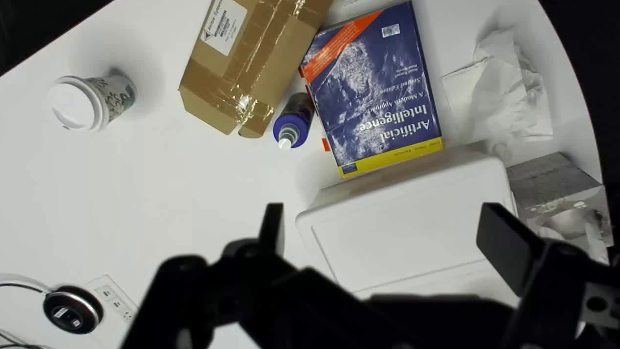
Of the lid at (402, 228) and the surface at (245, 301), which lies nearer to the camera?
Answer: surface at (245, 301)
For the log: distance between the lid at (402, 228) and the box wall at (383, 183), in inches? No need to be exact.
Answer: 3
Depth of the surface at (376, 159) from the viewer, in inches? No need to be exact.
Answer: 24
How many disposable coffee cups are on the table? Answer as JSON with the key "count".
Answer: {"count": 1}
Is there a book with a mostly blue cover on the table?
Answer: Yes, there is.
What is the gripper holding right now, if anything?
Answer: Nothing
